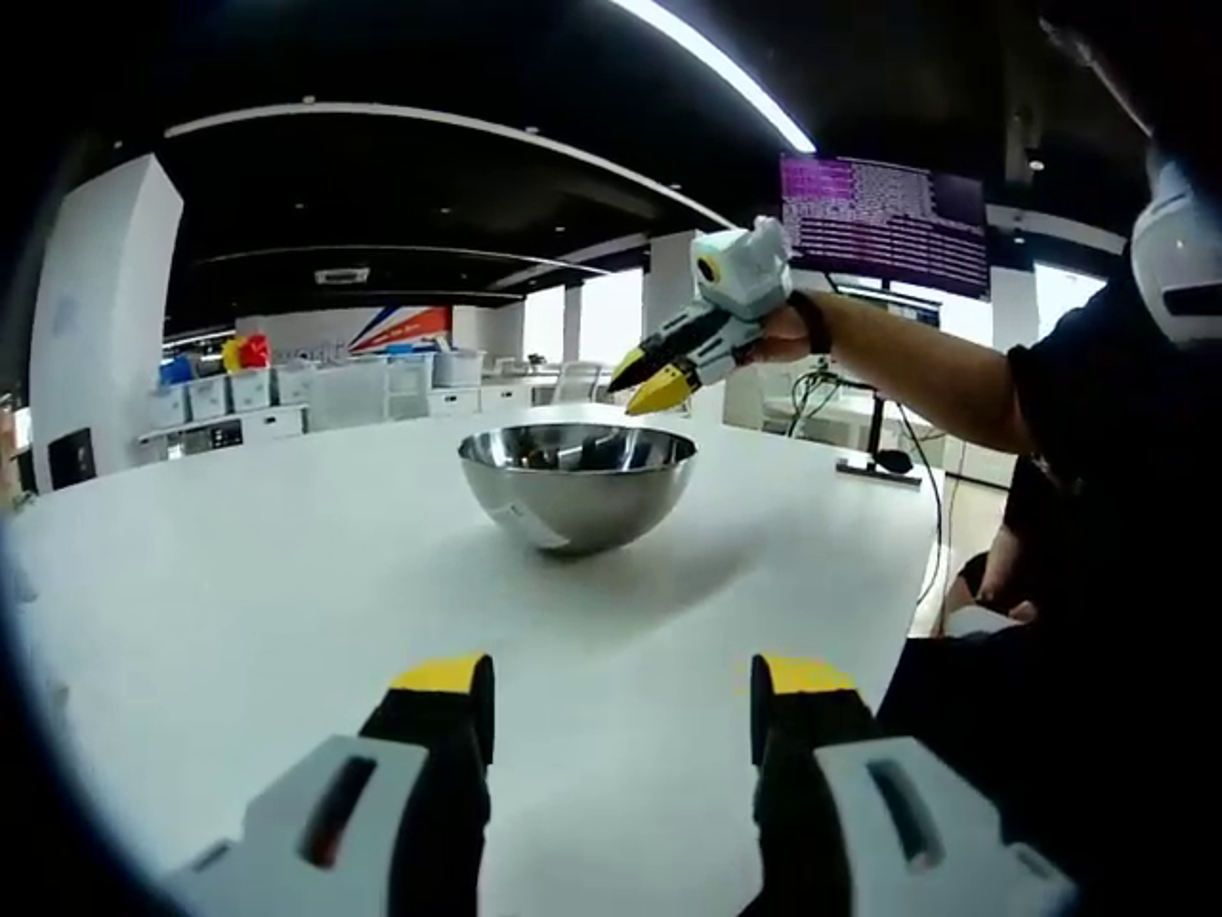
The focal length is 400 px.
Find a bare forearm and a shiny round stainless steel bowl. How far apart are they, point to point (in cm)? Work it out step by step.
Bare forearm: at (951, 381), depth: about 25.9 cm
Shiny round stainless steel bowl: at (575, 488), depth: about 25.4 cm
Difference across the image: about 32.6 cm
Depth difference = 25.9 - 25.4 = 0.5 cm
Straight-line distance = sqrt(difference across the image^2 + depth difference^2) = sqrt(32.6^2 + 0.5^2) = 32.6 cm
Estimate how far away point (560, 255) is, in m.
5.302
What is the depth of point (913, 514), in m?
0.429
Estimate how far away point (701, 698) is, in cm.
17.9
